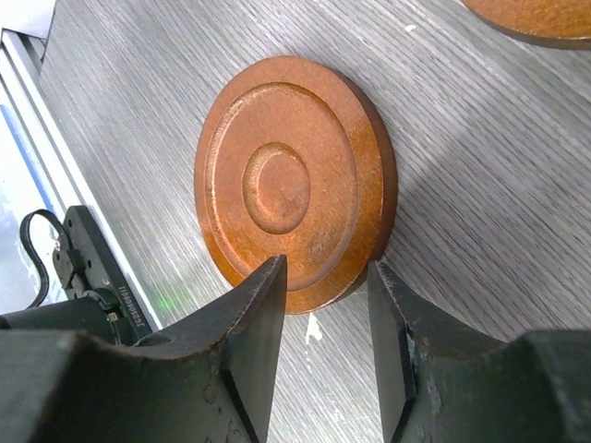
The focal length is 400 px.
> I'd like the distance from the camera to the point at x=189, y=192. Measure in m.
0.23 m
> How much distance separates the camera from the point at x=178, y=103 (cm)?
23 cm
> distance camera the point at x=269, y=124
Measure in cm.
17 cm
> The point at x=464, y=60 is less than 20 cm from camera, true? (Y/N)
Y
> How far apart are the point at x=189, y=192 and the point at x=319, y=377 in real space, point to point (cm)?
12 cm
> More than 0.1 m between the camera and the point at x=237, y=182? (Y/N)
Y
